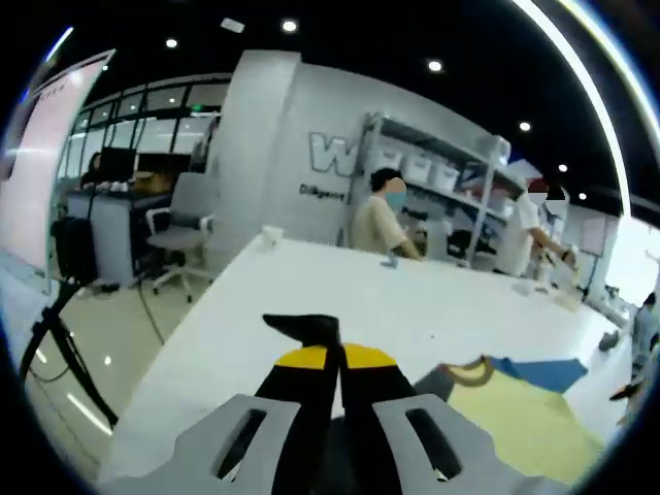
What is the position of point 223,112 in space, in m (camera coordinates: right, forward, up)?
(-1.229, 1.863, 1.490)

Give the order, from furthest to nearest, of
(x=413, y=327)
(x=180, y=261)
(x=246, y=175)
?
1. (x=246, y=175)
2. (x=180, y=261)
3. (x=413, y=327)

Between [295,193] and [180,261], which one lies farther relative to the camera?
[295,193]

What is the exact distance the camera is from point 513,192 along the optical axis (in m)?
2.444

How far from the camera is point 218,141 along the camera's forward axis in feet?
6.173

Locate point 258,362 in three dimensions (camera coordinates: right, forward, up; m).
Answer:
(-0.108, 0.268, -0.162)

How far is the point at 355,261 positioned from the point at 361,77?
2.636 metres

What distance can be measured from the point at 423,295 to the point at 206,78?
3.819 meters

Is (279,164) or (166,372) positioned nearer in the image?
(166,372)

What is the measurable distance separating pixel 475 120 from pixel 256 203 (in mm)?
3330

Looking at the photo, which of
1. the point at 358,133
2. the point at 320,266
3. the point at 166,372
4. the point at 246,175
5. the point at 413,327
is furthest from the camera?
the point at 358,133

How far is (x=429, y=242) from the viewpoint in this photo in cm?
205.2

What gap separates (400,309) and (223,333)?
401 millimetres

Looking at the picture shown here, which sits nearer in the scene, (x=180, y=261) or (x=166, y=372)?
(x=166, y=372)

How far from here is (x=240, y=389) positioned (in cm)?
21.4

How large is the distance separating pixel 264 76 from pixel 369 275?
2475 millimetres

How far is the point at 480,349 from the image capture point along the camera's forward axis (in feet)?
1.221

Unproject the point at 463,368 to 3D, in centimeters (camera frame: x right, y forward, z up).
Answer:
(23.3, 30.3, -21.8)

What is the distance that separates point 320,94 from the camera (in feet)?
7.220

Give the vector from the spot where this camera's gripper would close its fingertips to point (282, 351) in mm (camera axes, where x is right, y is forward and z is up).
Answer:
(-78, 179, -107)

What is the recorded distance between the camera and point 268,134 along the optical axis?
6.678ft

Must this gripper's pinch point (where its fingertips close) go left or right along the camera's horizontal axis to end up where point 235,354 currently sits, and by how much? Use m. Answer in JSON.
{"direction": "left", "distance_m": 0.141}

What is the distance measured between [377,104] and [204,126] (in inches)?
95.72

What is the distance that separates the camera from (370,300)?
1.754 feet

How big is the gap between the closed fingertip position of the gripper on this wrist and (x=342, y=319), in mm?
321

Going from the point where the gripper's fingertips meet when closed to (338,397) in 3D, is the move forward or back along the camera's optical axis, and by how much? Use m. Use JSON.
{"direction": "forward", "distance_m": 0.114}

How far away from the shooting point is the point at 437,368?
305mm
